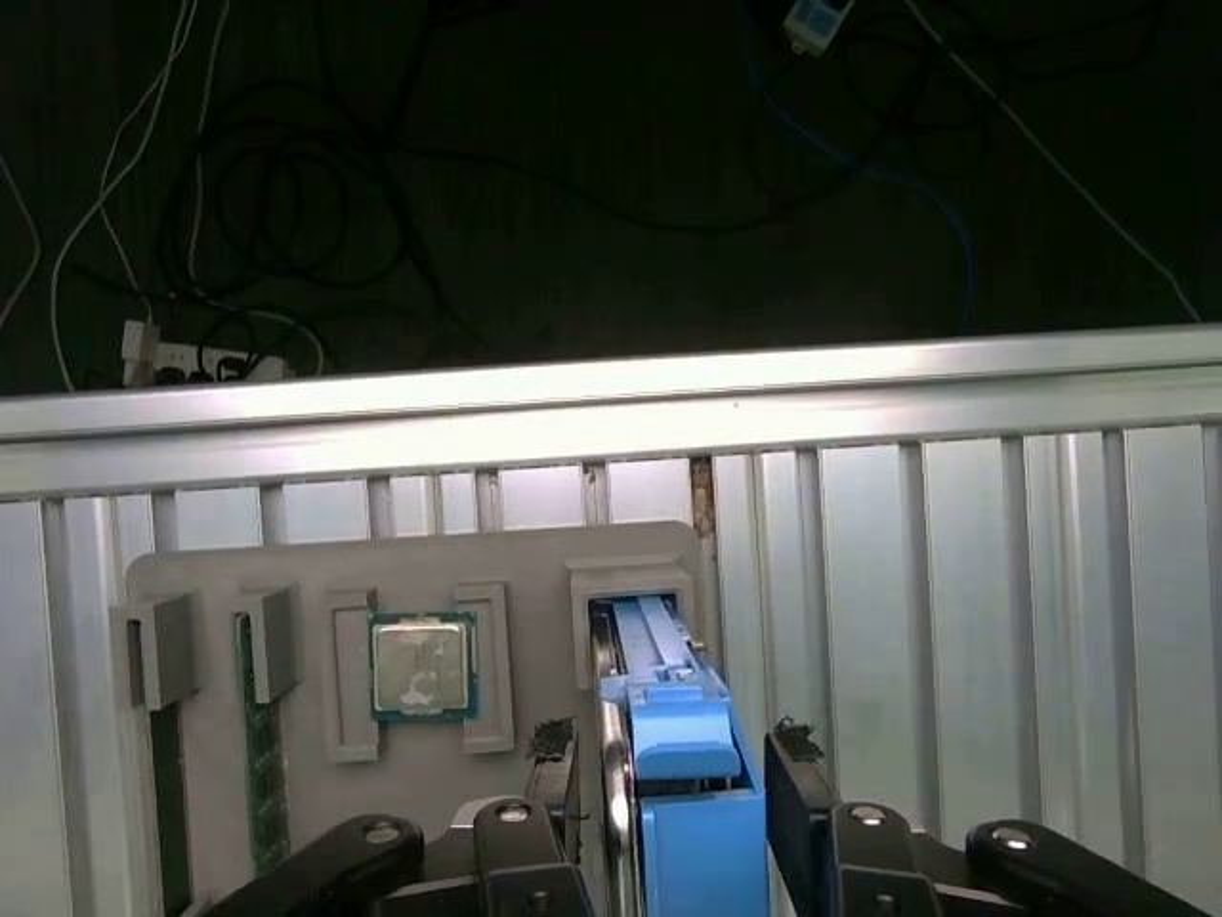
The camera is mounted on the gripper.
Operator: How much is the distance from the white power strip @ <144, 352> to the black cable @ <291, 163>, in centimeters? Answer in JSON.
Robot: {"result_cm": 33.9}
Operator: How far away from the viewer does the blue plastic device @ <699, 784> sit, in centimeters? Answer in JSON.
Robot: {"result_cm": 12.6}
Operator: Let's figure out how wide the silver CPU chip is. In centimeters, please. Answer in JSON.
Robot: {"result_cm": 3.3}
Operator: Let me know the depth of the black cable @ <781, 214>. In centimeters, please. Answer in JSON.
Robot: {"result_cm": 109.8}
